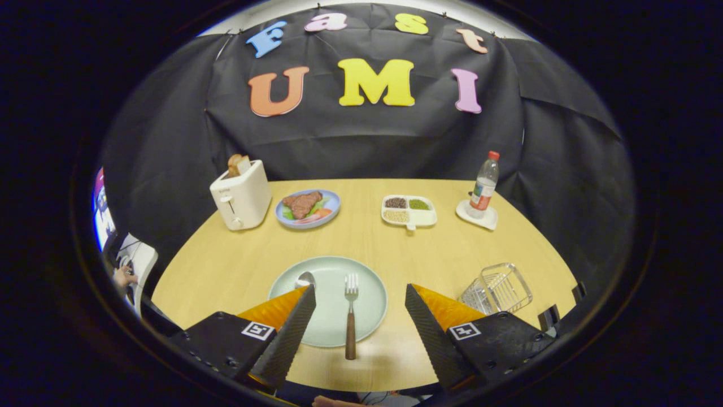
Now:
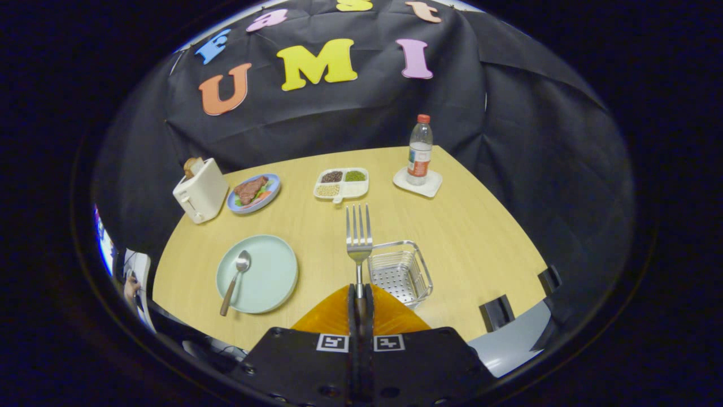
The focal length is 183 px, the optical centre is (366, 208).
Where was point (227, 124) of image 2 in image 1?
[274, 129]
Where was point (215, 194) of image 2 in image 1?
[260, 200]
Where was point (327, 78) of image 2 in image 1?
[386, 99]
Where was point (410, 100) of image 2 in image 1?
[458, 133]
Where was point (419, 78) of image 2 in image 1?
[470, 112]
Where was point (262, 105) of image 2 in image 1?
[315, 116]
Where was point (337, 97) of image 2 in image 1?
[393, 121]
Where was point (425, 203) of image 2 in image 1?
[488, 235]
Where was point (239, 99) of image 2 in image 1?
[292, 104]
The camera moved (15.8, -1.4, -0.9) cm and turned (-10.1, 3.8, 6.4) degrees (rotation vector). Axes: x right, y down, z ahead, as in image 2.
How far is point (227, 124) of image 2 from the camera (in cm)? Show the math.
Match in image 1: (274, 129)
Lens distortion: too large to triangulate
Depth ≈ 60.7 cm
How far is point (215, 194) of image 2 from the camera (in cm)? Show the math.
Match in image 1: (260, 200)
Lens distortion: too large to triangulate
Depth ≈ 45.1 cm
